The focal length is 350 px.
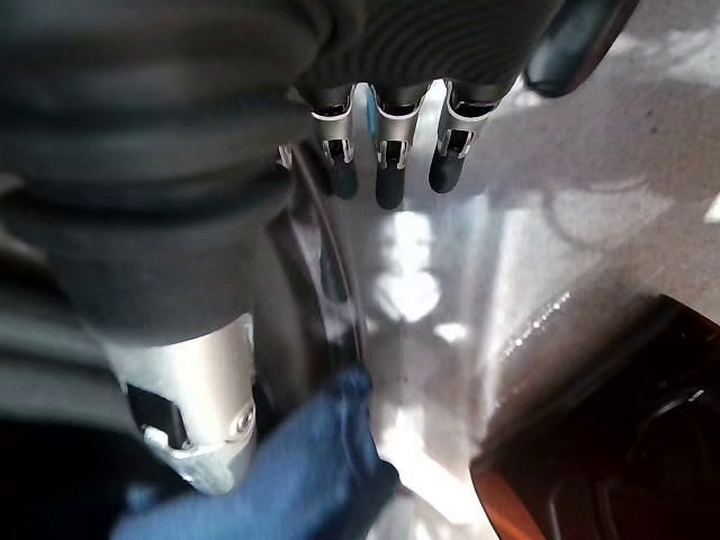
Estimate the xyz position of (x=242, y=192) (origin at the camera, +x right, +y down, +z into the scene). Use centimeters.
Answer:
(-1.7, -1.6, 6.1)

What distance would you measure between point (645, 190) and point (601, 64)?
14.7 centimetres

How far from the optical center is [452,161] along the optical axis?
0.520 ft

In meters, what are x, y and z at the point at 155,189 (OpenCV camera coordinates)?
(-0.028, -0.014, 0.052)

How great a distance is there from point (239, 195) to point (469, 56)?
6.0 cm

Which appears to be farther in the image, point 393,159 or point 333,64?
point 393,159

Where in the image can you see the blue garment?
[293,460]

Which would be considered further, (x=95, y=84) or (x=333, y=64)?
(x=333, y=64)

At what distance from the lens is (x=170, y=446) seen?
7.7cm

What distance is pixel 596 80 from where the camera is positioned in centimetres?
36.8

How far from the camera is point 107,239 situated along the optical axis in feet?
0.175

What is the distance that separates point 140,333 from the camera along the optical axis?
0.209 feet

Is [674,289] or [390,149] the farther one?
[674,289]

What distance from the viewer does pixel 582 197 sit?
0.410 metres

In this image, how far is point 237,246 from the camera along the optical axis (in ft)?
0.210

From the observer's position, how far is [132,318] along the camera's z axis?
6.2 centimetres

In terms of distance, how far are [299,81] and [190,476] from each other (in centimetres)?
9.8
